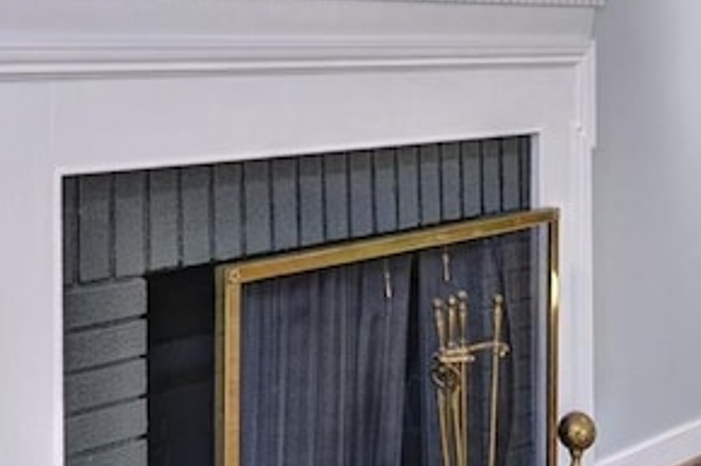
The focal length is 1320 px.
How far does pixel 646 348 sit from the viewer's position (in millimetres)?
2945

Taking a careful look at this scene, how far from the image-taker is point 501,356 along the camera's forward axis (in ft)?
7.71

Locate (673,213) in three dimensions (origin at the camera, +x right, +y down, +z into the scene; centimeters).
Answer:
(74, -4, 300)

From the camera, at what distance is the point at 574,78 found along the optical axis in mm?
2626

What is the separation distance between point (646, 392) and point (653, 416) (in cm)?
7

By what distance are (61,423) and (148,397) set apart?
29 cm

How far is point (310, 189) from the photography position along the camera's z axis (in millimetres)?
2055

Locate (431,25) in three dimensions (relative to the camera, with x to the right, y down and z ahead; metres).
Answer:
(0.14, -0.35, 2.24)

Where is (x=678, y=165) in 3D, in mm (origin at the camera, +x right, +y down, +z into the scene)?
(753, -155, 3016)

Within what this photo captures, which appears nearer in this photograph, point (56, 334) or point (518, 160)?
point (56, 334)

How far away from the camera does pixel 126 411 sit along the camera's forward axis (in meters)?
1.84

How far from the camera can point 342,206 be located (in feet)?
6.94

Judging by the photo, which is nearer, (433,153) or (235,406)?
(235,406)

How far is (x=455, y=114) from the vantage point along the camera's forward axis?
2327 millimetres

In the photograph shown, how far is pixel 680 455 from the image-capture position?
10.1ft

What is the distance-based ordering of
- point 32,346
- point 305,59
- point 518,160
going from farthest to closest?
point 518,160, point 305,59, point 32,346

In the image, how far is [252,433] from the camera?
1.93 m

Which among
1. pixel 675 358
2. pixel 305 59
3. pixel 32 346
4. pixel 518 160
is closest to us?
pixel 32 346

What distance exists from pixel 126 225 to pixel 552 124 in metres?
1.05

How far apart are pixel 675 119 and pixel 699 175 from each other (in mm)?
177

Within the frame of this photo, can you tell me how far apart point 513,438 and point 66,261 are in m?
1.02

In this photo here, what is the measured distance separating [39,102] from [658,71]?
5.44 feet
